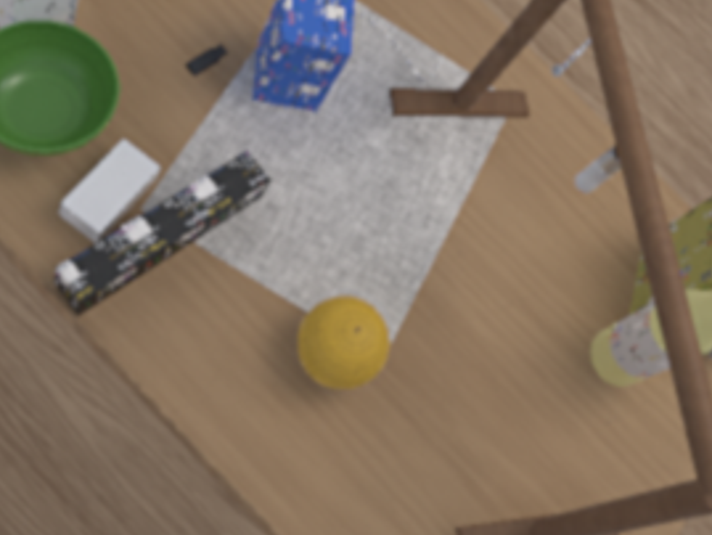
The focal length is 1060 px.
Query: Estimate the camera's range to the point at 289,54.
Options: 39 inches | 63 inches
Result: 39 inches
Query: Find the distance between the point at 655,202 and the camera.
Options: 16 inches | 32 inches
Result: 32 inches
Query: So how far away from us is the block seen at 109,192 in this picture?
Options: 38 inches | 20 inches
Result: 38 inches
Query: how far away is the box seen at 303,43 from the camera in this shot
Options: 23 inches | 13 inches | 38 inches | 64 inches
Result: 38 inches
Query: What depth would a depth sensor at the camera report for the point at 35,38?
Options: 39 inches | 19 inches
Result: 39 inches
